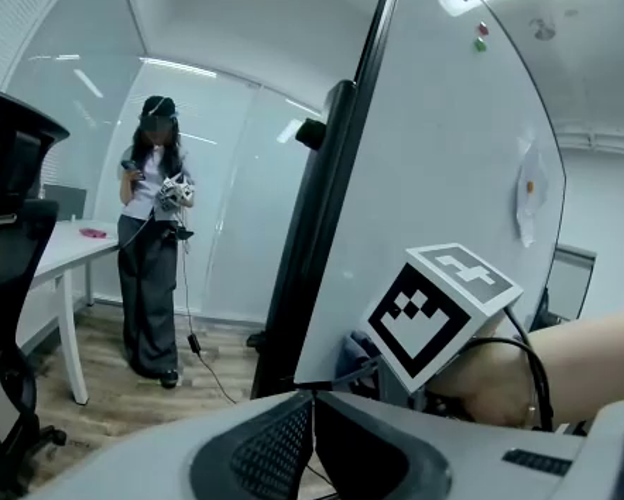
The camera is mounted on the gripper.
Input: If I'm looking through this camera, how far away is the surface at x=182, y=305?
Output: 1.914 m
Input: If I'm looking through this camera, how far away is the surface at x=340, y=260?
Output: 0.221 m
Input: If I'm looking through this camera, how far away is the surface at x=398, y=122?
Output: 0.228 m
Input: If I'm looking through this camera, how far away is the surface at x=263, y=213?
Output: 2.154 m
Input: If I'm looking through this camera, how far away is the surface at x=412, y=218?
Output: 0.255 m
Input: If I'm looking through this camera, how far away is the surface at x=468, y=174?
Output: 0.291 m
